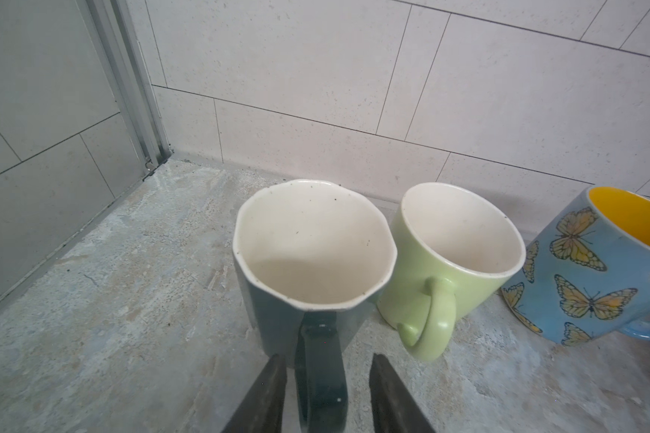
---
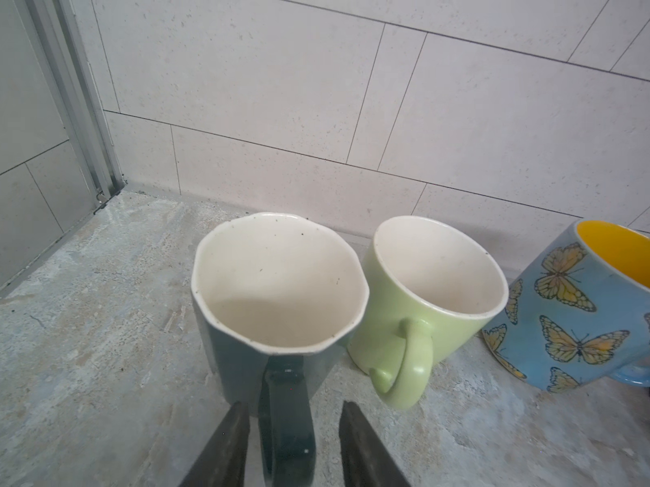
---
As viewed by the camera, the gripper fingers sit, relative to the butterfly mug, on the left.
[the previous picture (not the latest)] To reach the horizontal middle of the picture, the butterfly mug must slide left.
